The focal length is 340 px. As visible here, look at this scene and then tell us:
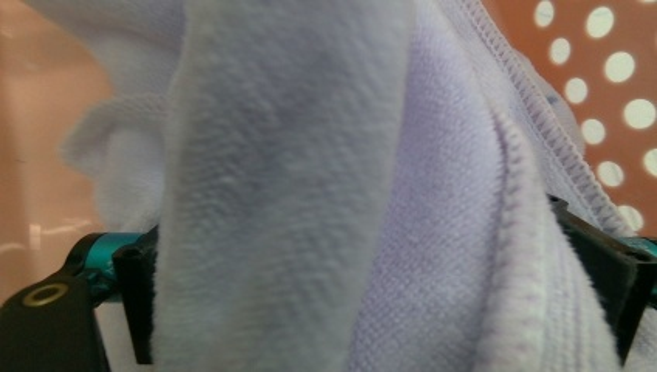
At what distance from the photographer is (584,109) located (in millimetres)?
142

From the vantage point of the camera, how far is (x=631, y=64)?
14.6cm

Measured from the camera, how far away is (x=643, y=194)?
136mm

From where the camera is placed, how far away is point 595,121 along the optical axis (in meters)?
0.14

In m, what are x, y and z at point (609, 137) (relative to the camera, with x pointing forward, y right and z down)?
(0.140, 0.118, -0.020)

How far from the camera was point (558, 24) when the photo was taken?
14.8 centimetres

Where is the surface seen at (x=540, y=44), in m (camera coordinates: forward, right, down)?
(0.147, 0.093, -0.062)

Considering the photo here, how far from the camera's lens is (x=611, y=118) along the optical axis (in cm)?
14.1

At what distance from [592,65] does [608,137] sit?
32 mm

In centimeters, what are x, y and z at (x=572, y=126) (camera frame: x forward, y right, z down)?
(14.2, 10.3, -2.5)

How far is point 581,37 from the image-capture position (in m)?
0.15

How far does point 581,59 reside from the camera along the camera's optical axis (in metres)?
0.15

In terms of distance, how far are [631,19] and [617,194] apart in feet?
0.26

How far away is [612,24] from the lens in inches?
5.83

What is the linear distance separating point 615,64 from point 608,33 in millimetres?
15
